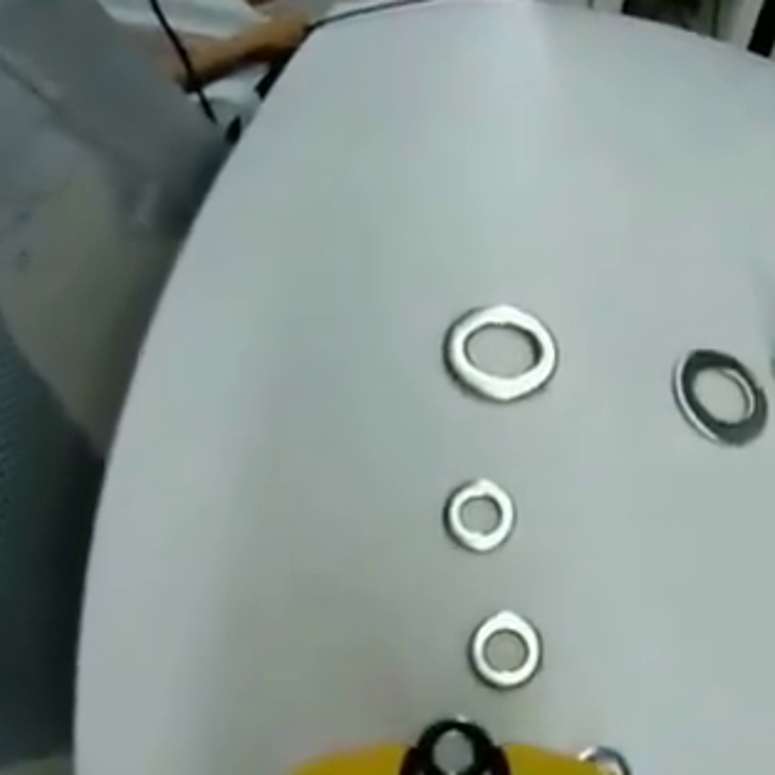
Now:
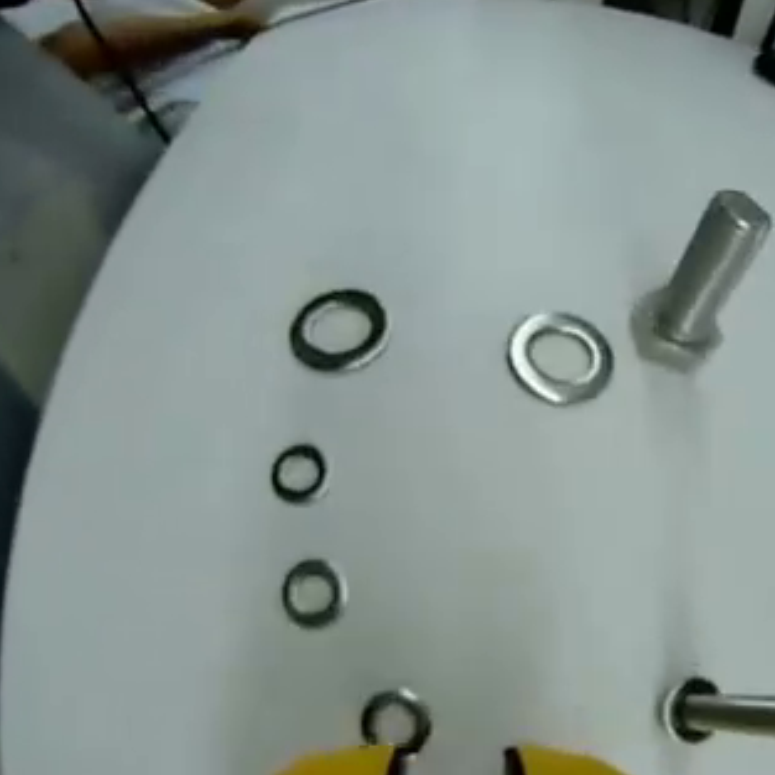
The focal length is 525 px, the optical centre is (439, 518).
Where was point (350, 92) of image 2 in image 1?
[440, 95]
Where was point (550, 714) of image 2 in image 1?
[737, 748]
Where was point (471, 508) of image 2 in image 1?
[661, 552]
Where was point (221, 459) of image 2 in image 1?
[381, 497]
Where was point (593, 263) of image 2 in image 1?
[727, 299]
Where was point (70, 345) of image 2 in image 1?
[149, 353]
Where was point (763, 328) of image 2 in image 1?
out of view
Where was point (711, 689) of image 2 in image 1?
out of view
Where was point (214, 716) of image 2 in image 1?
out of view
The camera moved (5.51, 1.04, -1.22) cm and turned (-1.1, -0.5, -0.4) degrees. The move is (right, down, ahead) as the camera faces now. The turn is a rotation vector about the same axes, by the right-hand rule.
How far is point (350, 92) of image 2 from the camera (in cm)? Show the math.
Match in image 1: (440, 95)
Lens distortion: too large to triangulate
Estimated depth ≈ 22.3 cm
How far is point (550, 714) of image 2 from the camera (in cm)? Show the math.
Match in image 1: (737, 748)
Lens distortion: too large to triangulate
Estimated depth ≈ 13.4 cm
